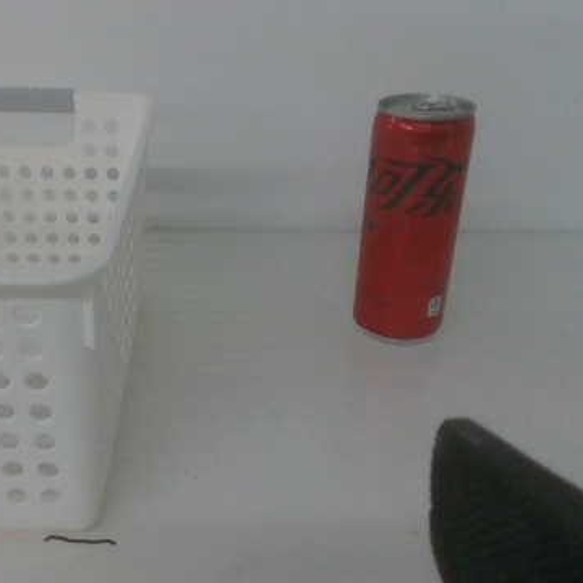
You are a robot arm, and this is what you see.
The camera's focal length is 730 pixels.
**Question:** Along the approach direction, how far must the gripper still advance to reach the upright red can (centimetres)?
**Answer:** 29.9 cm in the pointing direction.

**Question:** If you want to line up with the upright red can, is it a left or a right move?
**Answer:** From what I can see, right.

